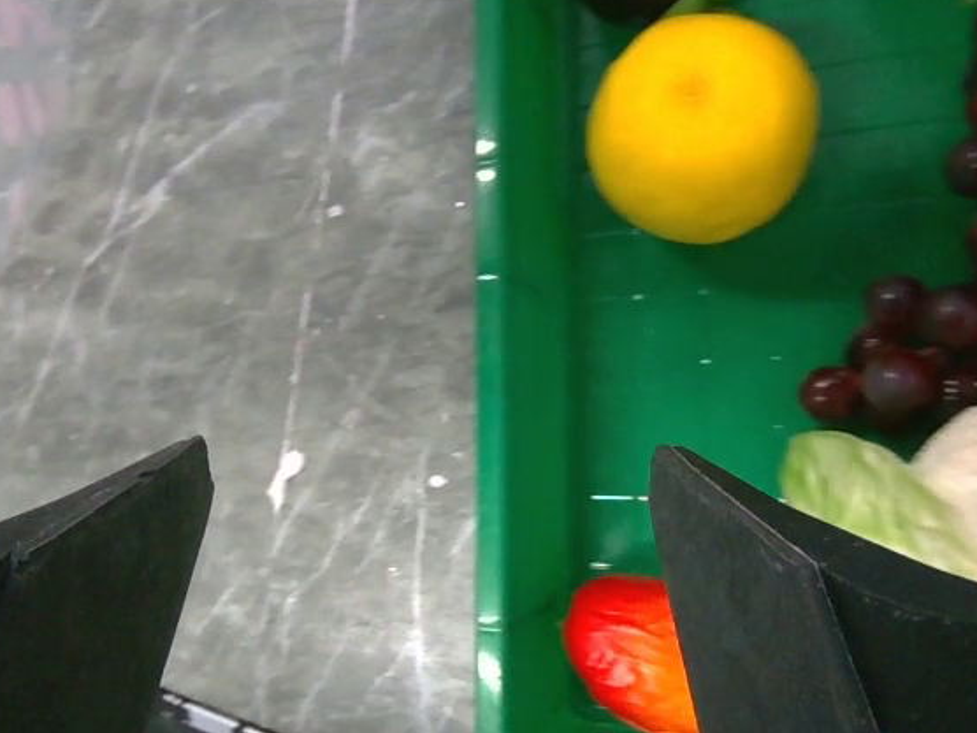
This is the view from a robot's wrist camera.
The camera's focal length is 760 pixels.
1. how far is the round yellow toy lemon at (700,132) in front of gripper along the direction its pointing
128 mm
2. Relative to the hand, does the round yellow toy lemon at (700,132) fall on the left or right?
right
